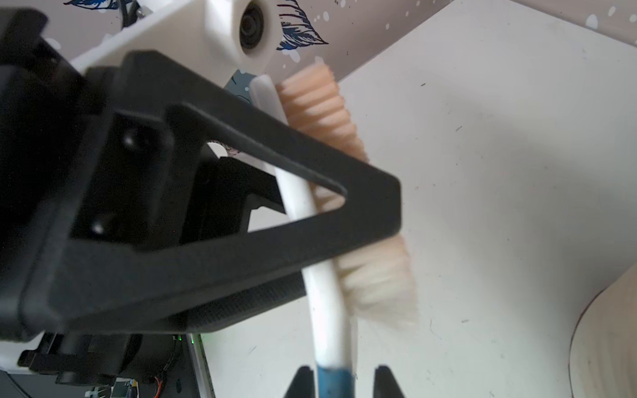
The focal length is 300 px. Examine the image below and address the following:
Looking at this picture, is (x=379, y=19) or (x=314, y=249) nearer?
(x=314, y=249)

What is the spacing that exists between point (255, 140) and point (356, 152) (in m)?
0.033

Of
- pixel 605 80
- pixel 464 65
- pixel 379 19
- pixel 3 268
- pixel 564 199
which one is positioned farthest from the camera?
pixel 379 19

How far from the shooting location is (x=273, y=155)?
0.084m

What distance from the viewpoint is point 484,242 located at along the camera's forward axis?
1.121 ft

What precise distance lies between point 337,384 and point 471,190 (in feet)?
1.198

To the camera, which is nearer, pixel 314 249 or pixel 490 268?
pixel 314 249

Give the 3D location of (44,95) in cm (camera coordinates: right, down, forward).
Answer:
(-6.1, -2.2, 7.4)

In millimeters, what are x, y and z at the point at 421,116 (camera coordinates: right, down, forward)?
(163, -121, 471)

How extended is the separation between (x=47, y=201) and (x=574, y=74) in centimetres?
56.7

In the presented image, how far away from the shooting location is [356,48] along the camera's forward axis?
636 mm

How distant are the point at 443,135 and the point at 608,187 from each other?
0.200 metres

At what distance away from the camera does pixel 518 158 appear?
377mm

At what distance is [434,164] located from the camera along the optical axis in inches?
16.47

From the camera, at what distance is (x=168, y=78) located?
0.083 m

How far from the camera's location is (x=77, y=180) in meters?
0.074

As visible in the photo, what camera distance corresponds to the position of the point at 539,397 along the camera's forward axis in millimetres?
257

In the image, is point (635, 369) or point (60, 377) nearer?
point (635, 369)

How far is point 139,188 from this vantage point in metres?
0.082

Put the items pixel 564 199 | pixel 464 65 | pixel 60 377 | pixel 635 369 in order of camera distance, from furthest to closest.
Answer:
pixel 464 65 → pixel 564 199 → pixel 60 377 → pixel 635 369

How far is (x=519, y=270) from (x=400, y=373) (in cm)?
16.6

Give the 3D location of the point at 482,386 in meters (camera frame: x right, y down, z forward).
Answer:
(0.159, 0.168, 0.276)

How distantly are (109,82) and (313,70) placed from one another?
58 mm
